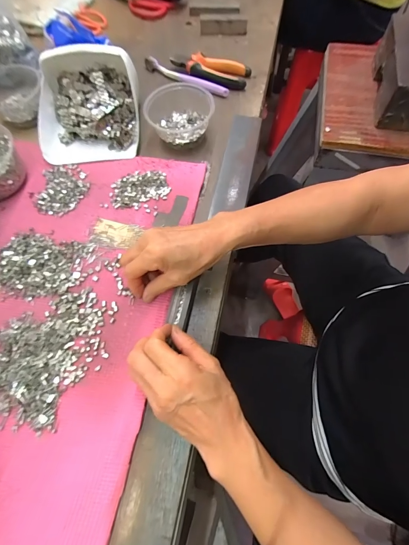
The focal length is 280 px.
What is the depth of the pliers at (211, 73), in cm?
51.8
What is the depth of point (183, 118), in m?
0.423
